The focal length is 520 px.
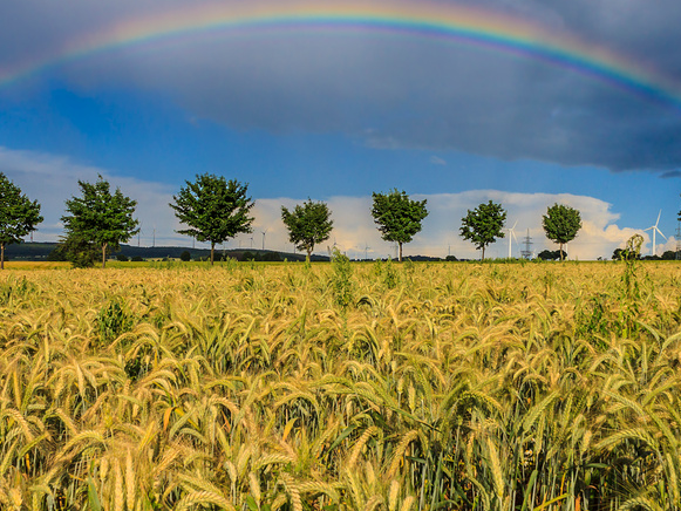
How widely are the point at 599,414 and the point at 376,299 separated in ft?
15.0

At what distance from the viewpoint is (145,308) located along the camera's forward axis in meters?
6.67

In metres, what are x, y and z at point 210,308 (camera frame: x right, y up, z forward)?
(-1.65, -0.69, 6.60)

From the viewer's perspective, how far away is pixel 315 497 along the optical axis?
7.25ft

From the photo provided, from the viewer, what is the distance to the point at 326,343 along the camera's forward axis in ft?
14.4

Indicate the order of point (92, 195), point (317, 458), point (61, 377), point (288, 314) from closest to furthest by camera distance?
point (317, 458) → point (61, 377) → point (288, 314) → point (92, 195)

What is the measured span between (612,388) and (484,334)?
1.33 metres

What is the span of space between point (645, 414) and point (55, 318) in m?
5.34

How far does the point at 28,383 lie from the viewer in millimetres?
2902

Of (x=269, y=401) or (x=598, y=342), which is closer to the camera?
(x=269, y=401)

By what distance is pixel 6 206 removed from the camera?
70730 mm

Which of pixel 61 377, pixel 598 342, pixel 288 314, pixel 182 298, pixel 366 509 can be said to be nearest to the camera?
pixel 366 509

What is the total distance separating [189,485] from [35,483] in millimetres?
578

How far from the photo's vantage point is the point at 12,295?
332 inches

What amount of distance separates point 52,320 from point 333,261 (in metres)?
5.68

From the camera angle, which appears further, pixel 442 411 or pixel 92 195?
pixel 92 195

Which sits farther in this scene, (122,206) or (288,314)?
(122,206)

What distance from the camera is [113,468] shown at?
166cm

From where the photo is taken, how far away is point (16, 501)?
1604 mm

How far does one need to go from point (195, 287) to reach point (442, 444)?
858 cm

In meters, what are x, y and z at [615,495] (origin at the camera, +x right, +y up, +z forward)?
(1.25, -1.09, 2.36)

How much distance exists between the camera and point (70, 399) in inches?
118

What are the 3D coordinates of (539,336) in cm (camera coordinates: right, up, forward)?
(165, -68, 433)
